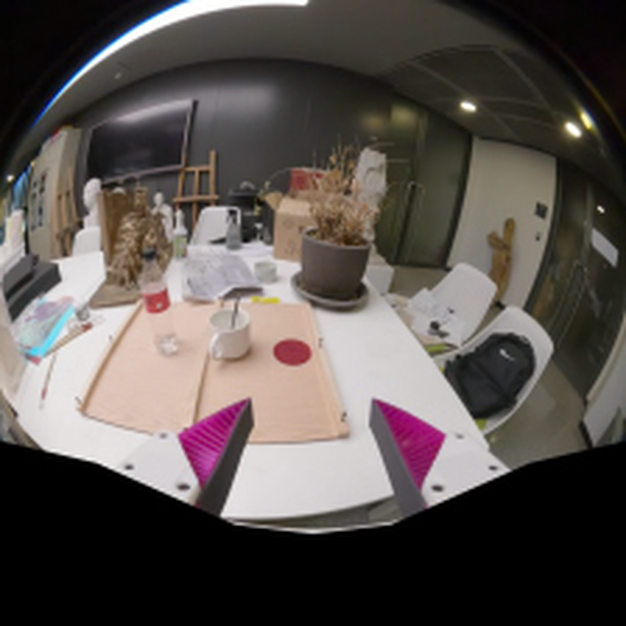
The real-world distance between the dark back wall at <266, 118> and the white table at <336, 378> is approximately 2683 millimetres.
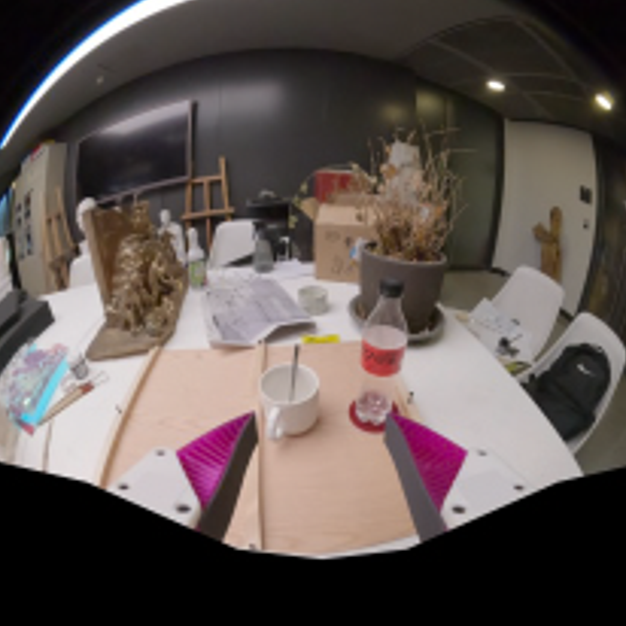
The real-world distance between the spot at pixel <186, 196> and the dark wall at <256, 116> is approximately 1006 millimetres.
